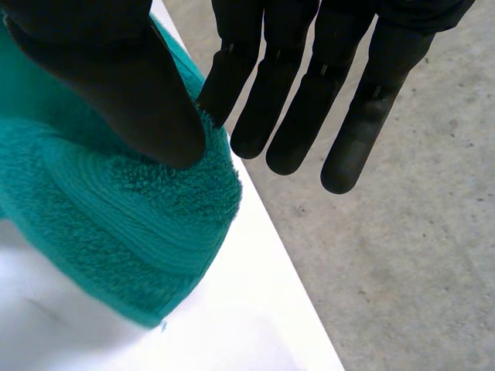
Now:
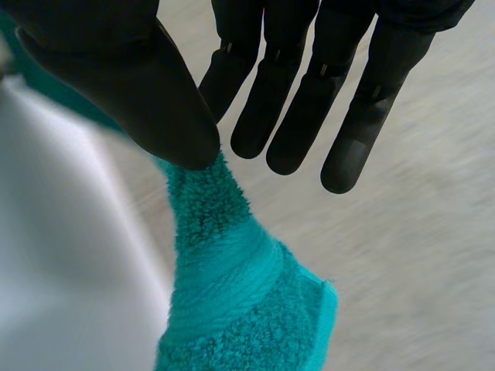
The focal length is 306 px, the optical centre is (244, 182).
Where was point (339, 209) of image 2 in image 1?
[475, 143]
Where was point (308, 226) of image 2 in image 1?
[434, 161]
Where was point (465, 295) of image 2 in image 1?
out of view
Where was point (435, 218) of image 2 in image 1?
out of view
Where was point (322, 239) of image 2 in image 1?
[451, 175]
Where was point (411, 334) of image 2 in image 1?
out of view
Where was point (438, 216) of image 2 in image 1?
out of view
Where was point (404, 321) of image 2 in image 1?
out of view
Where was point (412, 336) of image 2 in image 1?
out of view
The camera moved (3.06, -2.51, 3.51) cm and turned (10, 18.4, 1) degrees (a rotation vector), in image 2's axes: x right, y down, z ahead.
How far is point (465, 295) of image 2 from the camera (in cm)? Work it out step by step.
Match in image 1: out of view, so can't triangulate
Depth ~ 52.8 cm
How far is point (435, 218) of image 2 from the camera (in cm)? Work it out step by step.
Match in image 1: out of view, so can't triangulate
Depth ~ 55.1 cm
